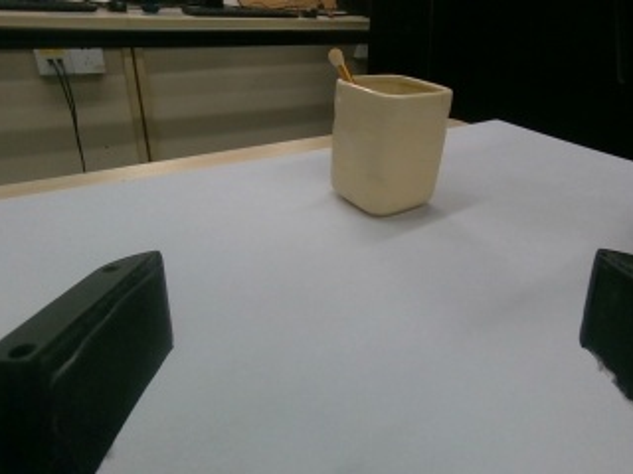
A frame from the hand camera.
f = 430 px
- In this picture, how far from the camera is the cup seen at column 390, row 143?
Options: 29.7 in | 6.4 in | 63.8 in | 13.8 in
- 13.8 in
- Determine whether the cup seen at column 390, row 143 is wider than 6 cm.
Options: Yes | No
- Yes
